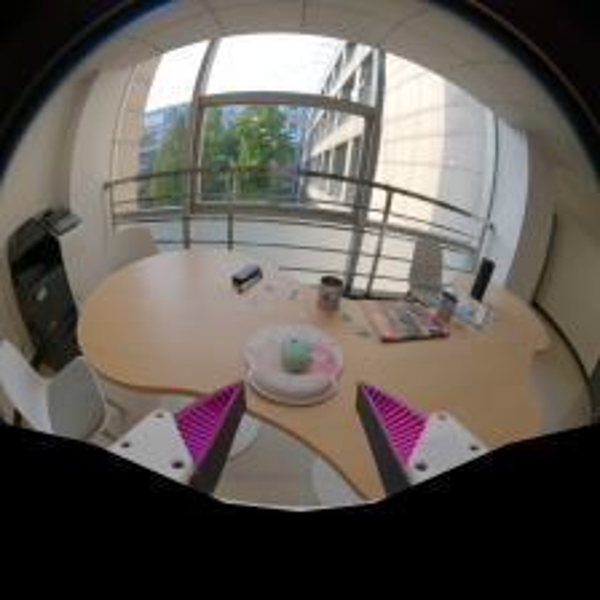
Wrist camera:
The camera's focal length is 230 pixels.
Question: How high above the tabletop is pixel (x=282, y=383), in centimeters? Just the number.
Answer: 2

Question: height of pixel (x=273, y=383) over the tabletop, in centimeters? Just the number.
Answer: 2

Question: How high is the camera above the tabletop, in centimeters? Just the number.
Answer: 38

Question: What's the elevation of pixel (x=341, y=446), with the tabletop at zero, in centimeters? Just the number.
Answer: 0

